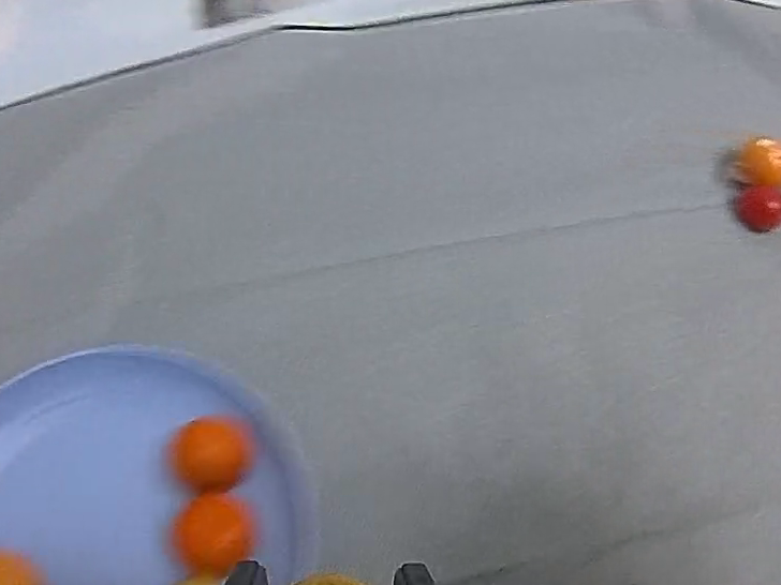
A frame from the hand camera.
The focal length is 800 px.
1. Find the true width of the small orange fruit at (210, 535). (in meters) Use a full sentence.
The small orange fruit at (210, 535) is approximately 0.034 m in width.
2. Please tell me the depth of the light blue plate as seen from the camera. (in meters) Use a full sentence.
Judging by eye, the light blue plate is 0.366 m from the camera.
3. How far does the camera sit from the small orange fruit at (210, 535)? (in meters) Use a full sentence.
The small orange fruit at (210, 535) sits 0.329 m from the camera.
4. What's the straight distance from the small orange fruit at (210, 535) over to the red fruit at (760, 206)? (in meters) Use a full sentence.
The vector from the small orange fruit at (210, 535) to the red fruit at (760, 206) has a length of 0.359 m.
